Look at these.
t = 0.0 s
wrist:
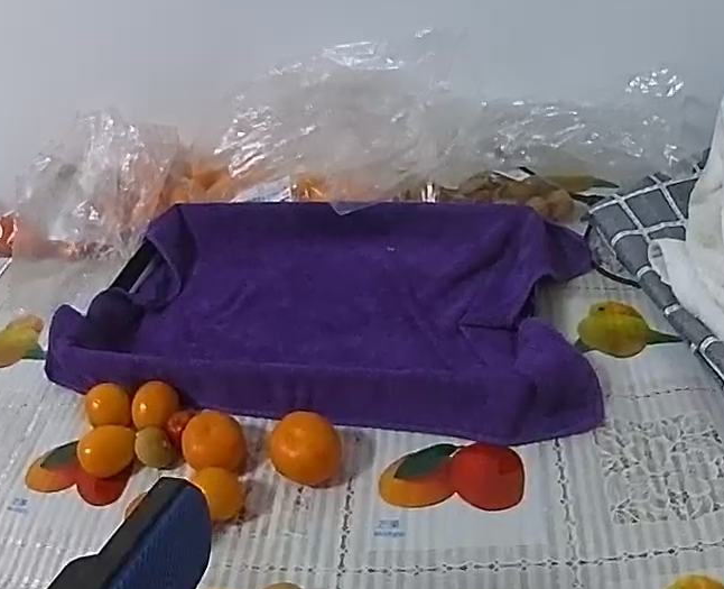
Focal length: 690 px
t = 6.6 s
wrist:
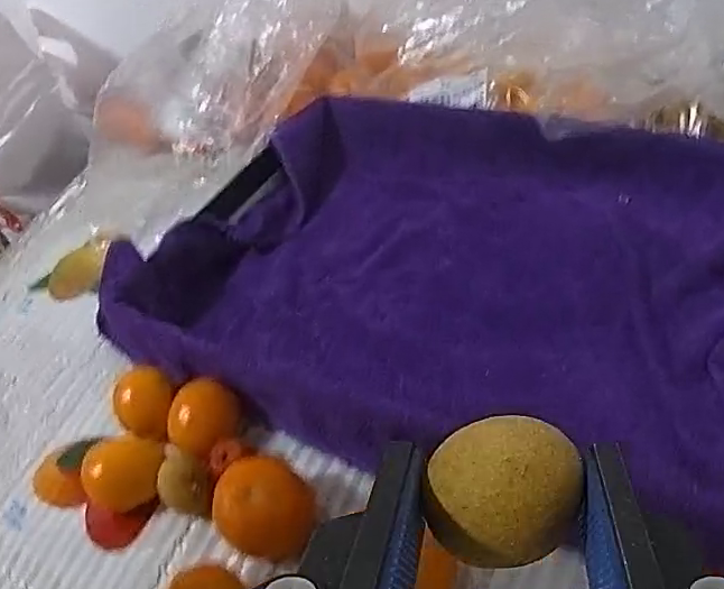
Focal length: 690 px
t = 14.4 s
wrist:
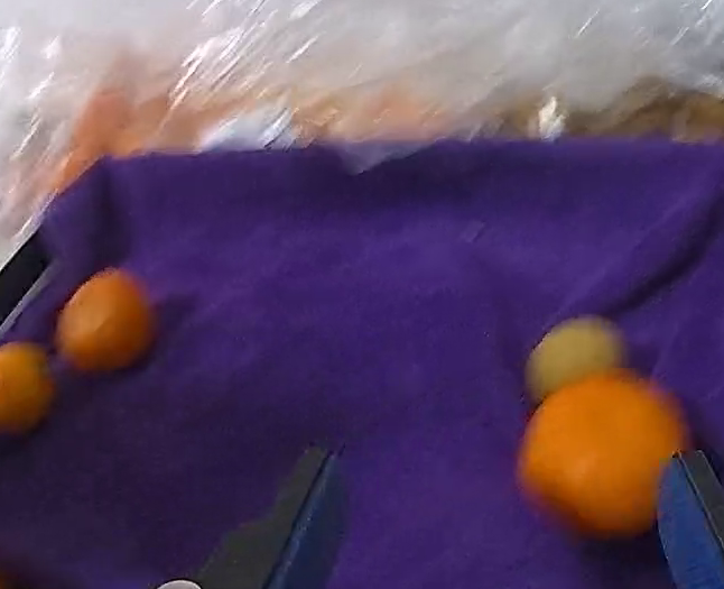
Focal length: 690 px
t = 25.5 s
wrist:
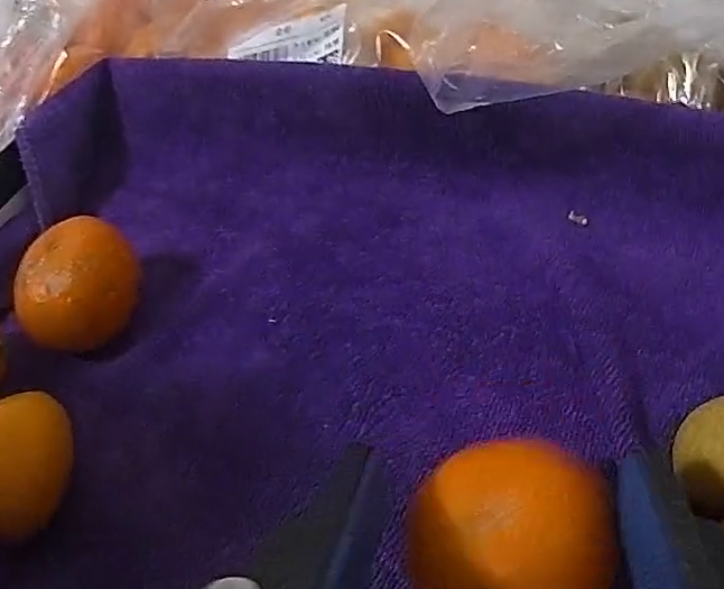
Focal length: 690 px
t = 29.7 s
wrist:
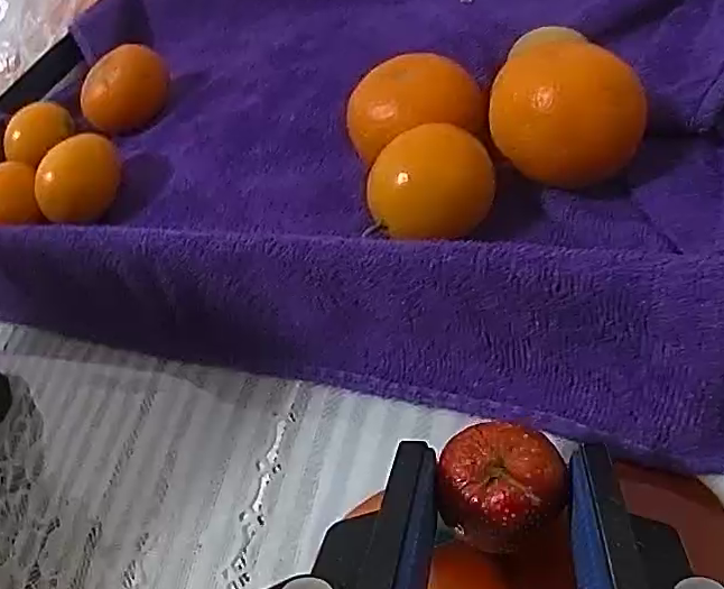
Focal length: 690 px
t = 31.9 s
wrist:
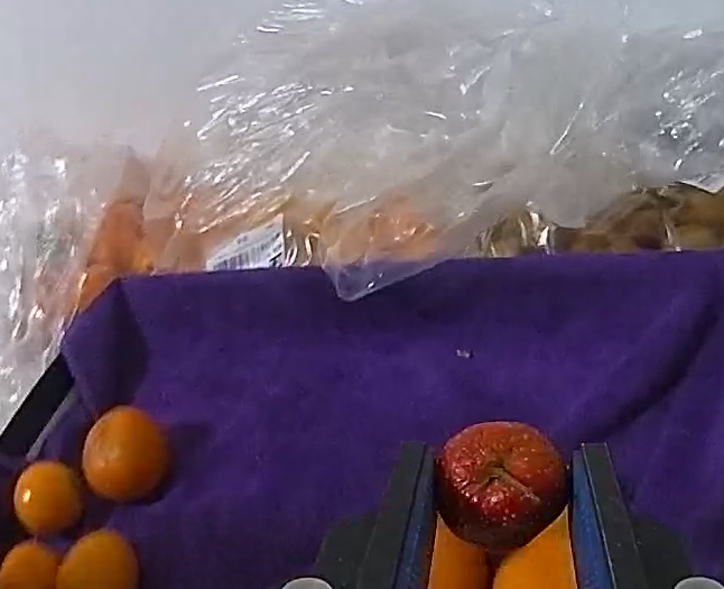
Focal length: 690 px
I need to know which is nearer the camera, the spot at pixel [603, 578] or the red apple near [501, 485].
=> The spot at pixel [603, 578] is closer to the camera.
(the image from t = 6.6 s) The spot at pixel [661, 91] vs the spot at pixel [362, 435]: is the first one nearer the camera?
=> no
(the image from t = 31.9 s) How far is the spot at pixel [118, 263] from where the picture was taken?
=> Somewhere near 385 millimeters.
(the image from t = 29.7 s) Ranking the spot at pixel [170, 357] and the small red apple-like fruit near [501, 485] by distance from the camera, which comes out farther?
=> It's the spot at pixel [170, 357].
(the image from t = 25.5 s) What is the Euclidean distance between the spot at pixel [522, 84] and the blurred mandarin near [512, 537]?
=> roughly 141 millimeters
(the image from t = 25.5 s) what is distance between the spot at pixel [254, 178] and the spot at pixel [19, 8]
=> Around 161 millimeters, point to point.
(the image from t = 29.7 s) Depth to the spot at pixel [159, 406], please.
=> Roughly 179 millimeters.
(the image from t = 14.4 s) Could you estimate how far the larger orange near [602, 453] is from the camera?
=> 153 millimeters, roughly.
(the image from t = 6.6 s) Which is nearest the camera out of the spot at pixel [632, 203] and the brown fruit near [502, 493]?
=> Looks like the brown fruit near [502, 493].
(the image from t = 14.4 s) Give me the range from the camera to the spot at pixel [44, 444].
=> 251 millimeters, roughly.
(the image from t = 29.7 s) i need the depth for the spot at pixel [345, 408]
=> The camera is 160 millimeters from the spot at pixel [345, 408].
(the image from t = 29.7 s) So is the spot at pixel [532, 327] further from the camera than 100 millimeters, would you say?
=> yes
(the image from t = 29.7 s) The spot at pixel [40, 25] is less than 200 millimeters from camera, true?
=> no
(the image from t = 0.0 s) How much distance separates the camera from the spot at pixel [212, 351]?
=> 496 millimeters.
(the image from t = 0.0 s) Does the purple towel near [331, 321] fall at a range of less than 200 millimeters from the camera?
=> no
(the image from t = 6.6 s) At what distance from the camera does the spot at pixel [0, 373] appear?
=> It's about 385 millimeters away.
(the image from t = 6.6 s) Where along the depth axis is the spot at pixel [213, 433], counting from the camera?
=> Approximately 286 millimeters.
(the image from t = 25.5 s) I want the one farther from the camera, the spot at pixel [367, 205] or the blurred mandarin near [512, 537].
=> The spot at pixel [367, 205].
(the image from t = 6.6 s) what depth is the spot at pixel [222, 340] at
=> It's roughly 347 millimeters from the lens.
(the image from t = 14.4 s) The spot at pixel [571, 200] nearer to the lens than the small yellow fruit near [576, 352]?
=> no
